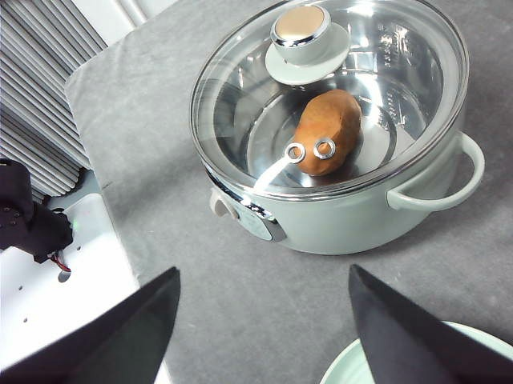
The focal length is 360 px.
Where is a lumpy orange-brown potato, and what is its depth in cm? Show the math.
Position in the image: (332, 115)
Endpoints: (311, 174), (343, 91)
Size in the image = sqrt((343 - 311)^2 + (174 - 91)^2) = 89 px
Actual size: about 8.8 cm
Distance = focal length * actual size / size in the image = 360 * 8.8 / 89 = 35.6 cm
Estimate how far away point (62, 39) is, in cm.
129.4
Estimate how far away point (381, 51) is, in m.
0.37
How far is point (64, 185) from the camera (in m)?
1.62
